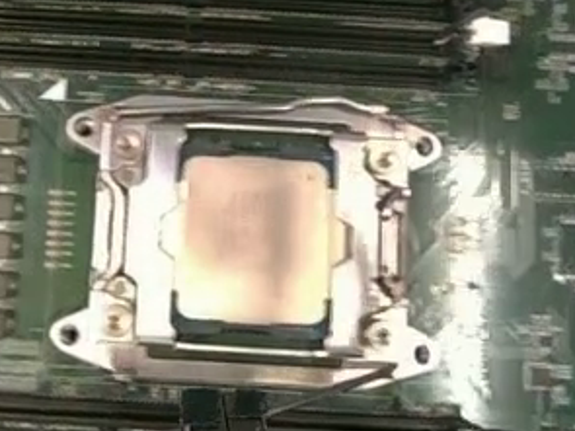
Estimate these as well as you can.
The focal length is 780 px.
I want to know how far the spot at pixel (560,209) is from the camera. 23 cm from the camera.
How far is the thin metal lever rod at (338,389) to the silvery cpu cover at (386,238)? I'd say 4 cm.
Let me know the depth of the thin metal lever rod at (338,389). Approximately 21 cm.
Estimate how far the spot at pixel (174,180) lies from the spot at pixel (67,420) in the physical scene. Just about 7 cm.
